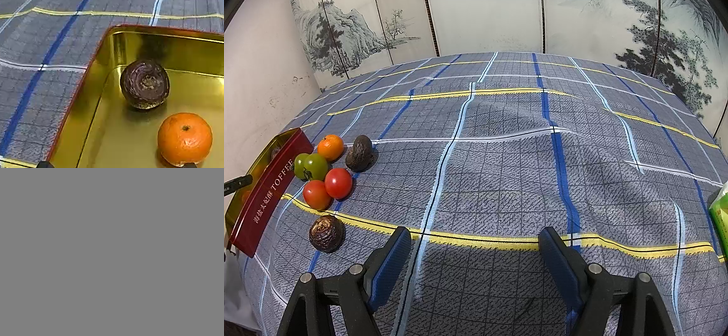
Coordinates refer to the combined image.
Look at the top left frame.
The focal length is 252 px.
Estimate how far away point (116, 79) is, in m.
0.23
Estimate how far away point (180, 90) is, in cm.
21.7
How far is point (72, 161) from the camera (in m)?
0.17
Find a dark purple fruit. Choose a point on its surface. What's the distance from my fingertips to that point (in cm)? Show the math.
Where the fingertips would meet: pixel (115, 166), depth ~ 13.1 cm
Dark purple fruit: pixel (144, 83), depth ~ 19.4 cm
Ahead = object depth - fingertip depth = 19.4 - 13.1 = 6.3 cm
Right of the fingertips ~ 2.3 cm
Down from the fingertips ~ -4.8 cm
Distance = sqrt(ahead**2 + right**2 + down**2) = sqrt(6.3**2 + 2.3**2 + (-4.8)**2) = 8.2 cm
